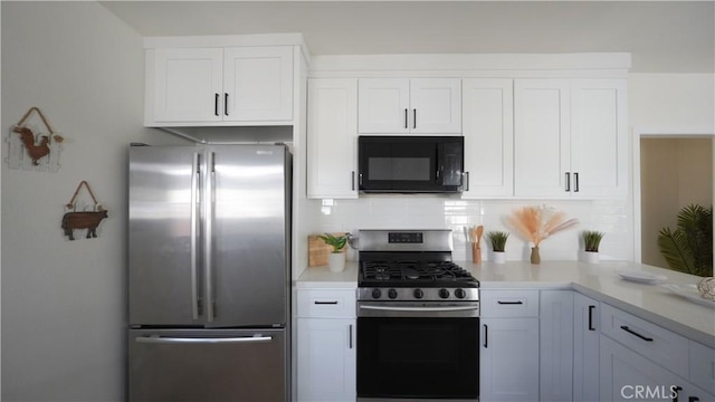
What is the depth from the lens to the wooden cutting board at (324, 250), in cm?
222.5
